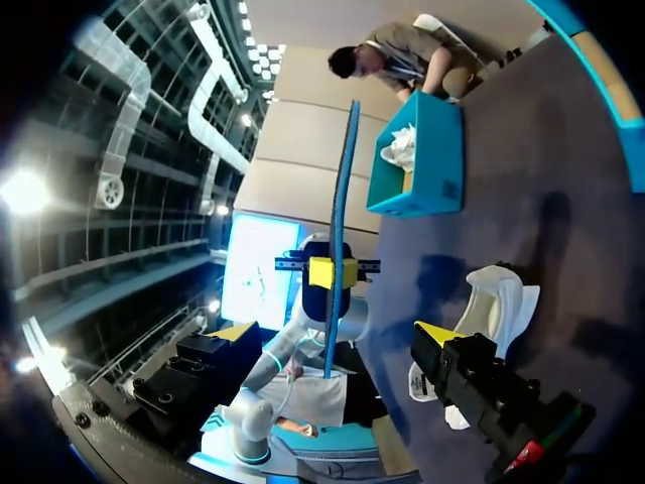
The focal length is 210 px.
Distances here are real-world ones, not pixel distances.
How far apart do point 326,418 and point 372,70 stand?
1.99 m

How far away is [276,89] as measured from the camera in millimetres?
1976

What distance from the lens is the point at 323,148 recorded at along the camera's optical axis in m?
2.19

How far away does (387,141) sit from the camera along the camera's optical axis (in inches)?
28.40

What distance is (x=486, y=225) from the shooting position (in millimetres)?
346

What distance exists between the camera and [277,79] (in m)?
1.91

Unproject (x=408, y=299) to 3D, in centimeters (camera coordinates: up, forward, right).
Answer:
(-16.1, 61.9, 22.2)

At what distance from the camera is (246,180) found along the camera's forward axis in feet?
6.61

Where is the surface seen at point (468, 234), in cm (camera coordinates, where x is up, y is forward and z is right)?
(3.0, 40.1, 28.6)

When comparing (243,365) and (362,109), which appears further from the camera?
(362,109)

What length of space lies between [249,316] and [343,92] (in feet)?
8.79

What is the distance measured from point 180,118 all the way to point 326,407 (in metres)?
5.45

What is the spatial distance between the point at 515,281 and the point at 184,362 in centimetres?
33.8

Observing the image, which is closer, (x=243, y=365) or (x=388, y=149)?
(x=243, y=365)

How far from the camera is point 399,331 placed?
633 millimetres

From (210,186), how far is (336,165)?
14.637ft

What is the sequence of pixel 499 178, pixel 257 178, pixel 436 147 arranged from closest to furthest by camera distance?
pixel 499 178
pixel 436 147
pixel 257 178

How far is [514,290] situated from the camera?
0.21 m

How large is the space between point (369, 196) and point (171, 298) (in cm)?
610.2

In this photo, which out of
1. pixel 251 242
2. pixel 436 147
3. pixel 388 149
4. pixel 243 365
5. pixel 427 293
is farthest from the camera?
pixel 251 242

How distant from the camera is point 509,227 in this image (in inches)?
11.17

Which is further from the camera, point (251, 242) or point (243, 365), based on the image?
point (251, 242)

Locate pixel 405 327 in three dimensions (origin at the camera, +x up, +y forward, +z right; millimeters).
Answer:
(-245, 603, 213)
